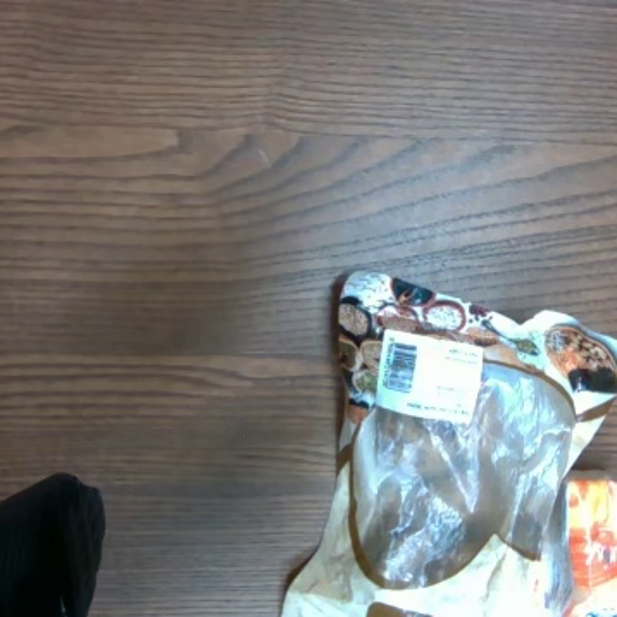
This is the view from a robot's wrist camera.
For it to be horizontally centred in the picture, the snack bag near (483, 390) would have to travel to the left.
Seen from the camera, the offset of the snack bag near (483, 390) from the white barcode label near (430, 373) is 2.6 cm to the right, 0.8 cm down and 0.1 cm forward.
